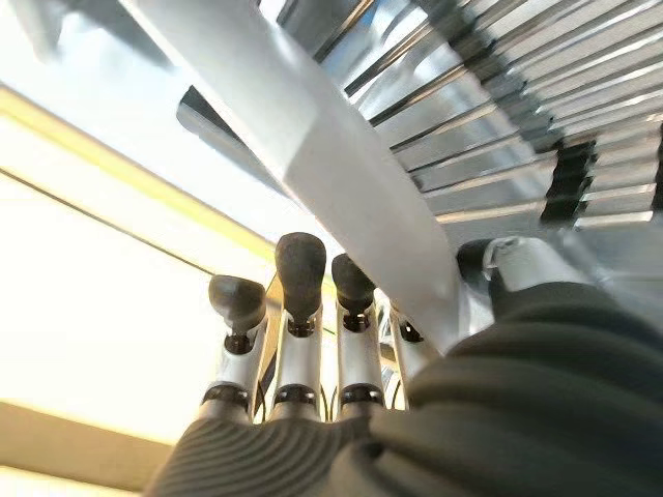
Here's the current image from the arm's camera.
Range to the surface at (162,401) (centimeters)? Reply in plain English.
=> In camera coordinates, the surface at (162,401) has a depth of 38.8 cm.
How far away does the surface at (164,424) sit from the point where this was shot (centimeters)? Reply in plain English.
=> The distance from the camera to the surface at (164,424) is 38.7 cm.
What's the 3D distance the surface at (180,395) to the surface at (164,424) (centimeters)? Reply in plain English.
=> Going straight from the surface at (180,395) to the surface at (164,424) covers 3.6 cm.
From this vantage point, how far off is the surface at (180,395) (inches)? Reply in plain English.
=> From where the picture was taken, the surface at (180,395) is about 15.7 in away.
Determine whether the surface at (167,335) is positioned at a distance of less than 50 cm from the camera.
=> yes
